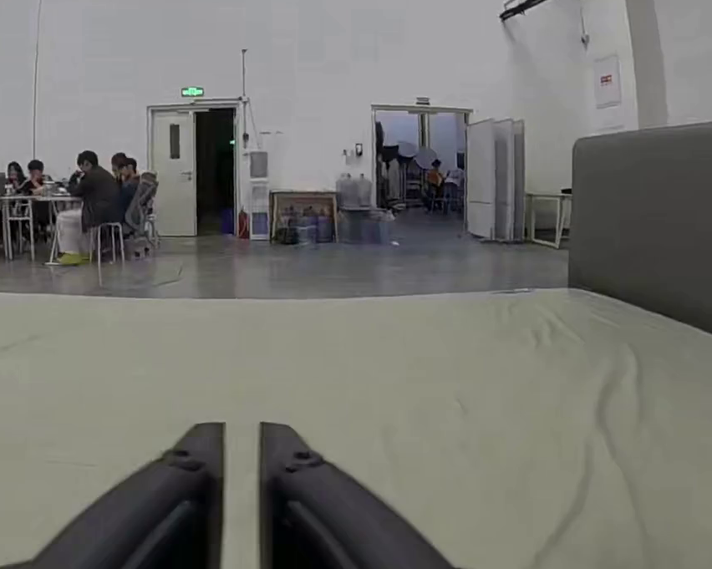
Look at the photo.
<question>Pick the farther one: the spot at (220, 24) or the spot at (46, 204). Reply in plain English.</question>
<answer>My answer is the spot at (220, 24).</answer>
<question>How far is the spot at (232, 100) from me, looking through this camera? Reply in plain English.</question>
<answer>Approximately 6.76 m.</answer>
<question>what is distance of the spot at (601, 177) to the camera
Reply in plain English.</question>
<answer>About 1.39 m.</answer>
<question>Does the spot at (253, 158) lie beyond 3 m of the camera? (yes/no)</question>
<answer>Yes</answer>
<question>Is the spot at (547, 514) further away from the camera than the spot at (626, 17)? (yes/no)</question>
<answer>No</answer>
<question>Give the 3D distance separating the spot at (253, 158) and the spot at (232, 100). Reply in plain English.</question>
<answer>Looks like 0.98 m.</answer>
